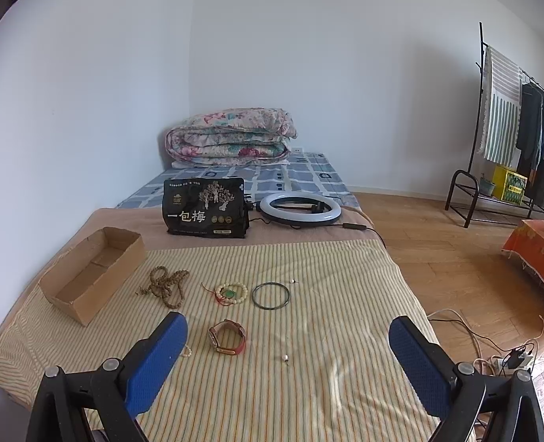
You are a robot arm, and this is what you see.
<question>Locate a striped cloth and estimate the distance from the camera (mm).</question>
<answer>(323, 383), 276 mm</answer>
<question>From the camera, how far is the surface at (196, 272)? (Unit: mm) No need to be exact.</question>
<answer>498</answer>
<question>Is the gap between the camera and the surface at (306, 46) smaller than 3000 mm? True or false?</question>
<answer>true</answer>
